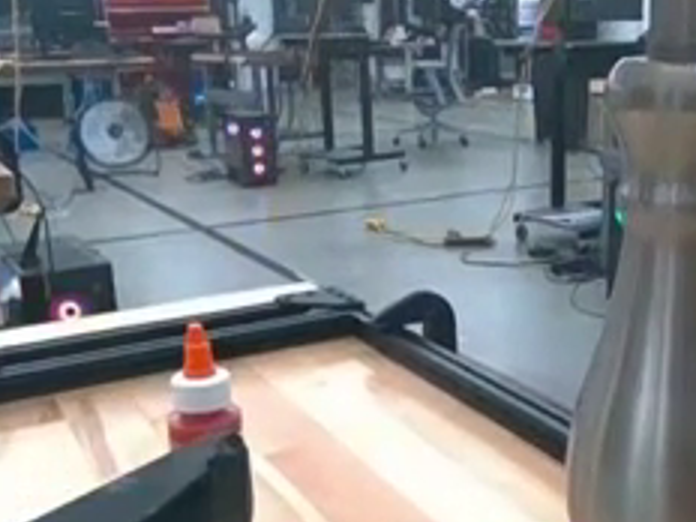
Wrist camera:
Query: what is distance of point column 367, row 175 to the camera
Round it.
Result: 205 in
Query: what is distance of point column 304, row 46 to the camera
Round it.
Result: 207 in
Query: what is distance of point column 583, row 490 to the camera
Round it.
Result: 11 in
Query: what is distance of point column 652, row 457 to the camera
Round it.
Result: 10 in
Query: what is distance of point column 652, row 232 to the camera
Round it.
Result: 9 in
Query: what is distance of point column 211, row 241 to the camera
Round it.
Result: 172 in
